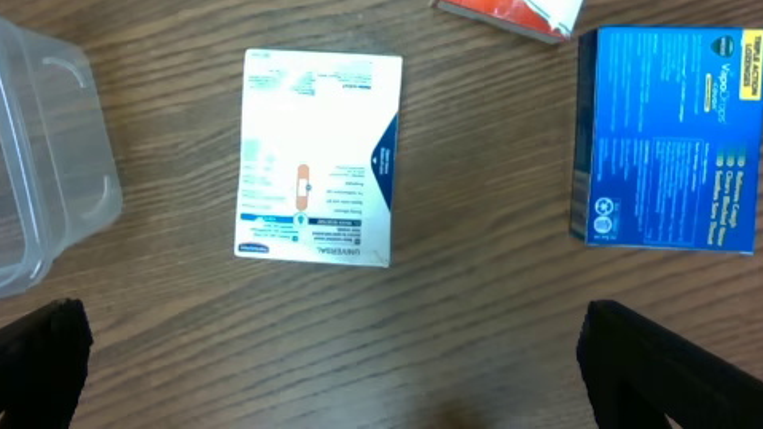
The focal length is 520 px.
If this photo were cut into a left photo and a right photo, which one, left or right, would the blue box near x=673, y=80 mostly be missing from? Return JSON.

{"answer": "left"}

Would cropping away the right half of the photo leave the blue box near x=673, y=80 in it? Return JSON.

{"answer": "no"}

